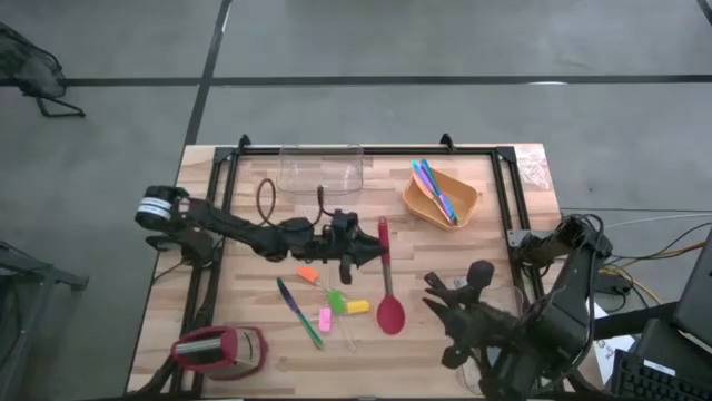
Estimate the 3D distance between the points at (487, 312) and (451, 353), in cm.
9.7
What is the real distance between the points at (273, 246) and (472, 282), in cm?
41.5
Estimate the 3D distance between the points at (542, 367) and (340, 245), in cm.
40.8
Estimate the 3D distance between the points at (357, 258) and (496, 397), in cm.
34.7
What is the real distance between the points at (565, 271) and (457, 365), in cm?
23.0
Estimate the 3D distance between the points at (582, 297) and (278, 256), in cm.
54.9
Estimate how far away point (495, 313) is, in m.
0.565
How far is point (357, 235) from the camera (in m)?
0.786
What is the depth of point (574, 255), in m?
0.560
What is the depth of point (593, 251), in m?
0.559
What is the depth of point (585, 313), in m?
0.486
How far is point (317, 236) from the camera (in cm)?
77.3
